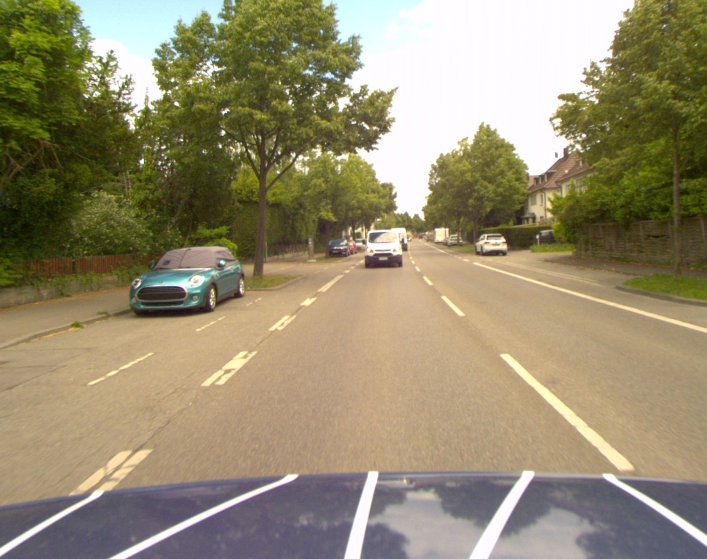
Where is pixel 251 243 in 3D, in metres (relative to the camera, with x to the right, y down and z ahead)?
(-6.35, -2.32, 29.40)

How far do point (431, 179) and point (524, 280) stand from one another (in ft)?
88.4

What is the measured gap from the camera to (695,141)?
36.4 ft

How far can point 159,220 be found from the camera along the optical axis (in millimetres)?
18632

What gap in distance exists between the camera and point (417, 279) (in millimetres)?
17332

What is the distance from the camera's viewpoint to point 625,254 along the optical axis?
19879 millimetres

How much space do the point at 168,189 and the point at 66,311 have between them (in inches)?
307

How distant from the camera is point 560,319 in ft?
28.9

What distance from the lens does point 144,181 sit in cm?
1789

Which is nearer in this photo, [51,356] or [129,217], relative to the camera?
[51,356]

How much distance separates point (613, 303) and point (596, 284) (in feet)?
13.0

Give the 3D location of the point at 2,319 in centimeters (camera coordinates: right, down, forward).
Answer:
(-739, 80, 1021)

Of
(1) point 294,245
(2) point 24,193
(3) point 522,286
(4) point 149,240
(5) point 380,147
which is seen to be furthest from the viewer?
(1) point 294,245

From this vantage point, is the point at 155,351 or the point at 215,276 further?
the point at 215,276

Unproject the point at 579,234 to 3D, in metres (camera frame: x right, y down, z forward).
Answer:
(12.53, -2.47, 24.62)

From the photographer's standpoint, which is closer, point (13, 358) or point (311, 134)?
point (13, 358)

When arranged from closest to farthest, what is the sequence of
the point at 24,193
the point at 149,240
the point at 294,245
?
the point at 24,193, the point at 149,240, the point at 294,245

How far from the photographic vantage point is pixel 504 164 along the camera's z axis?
3683 centimetres

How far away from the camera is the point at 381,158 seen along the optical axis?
17.1 meters

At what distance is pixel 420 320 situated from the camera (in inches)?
364

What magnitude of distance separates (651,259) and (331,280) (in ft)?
41.6

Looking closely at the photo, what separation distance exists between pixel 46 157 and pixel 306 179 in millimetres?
20761

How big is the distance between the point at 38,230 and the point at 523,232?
33.7m
